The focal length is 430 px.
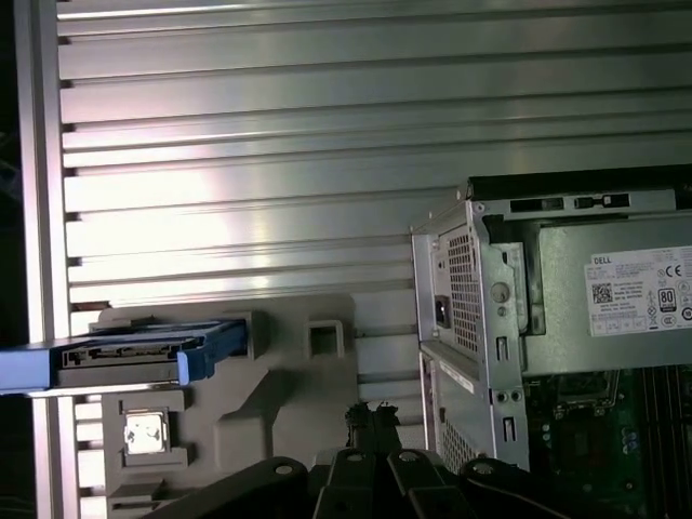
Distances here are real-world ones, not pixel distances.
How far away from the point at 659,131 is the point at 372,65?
10.53 inches

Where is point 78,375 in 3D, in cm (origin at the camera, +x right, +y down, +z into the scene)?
(-13.6, 5.7, 21.6)

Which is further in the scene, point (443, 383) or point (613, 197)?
point (443, 383)

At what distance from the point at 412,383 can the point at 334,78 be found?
0.914 ft

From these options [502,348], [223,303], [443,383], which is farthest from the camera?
[223,303]

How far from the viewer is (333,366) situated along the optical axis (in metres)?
0.367

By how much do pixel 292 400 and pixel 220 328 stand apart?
12.0 centimetres

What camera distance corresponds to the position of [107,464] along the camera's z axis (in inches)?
14.01

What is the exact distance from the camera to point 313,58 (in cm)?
38.2

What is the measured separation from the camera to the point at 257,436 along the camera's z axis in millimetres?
225

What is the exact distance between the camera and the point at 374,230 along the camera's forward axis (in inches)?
14.85

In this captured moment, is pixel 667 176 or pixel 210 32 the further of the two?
pixel 210 32

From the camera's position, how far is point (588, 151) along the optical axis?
1.257ft

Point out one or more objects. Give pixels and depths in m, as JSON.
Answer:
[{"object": "disk", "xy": [140, 353], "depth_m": 0.218}]

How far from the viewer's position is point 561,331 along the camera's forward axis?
0.715ft

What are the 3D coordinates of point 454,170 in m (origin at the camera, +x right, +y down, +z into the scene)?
(0.097, -0.084, 0.380)

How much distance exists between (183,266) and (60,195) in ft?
0.414

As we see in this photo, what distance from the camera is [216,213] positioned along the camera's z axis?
375 mm
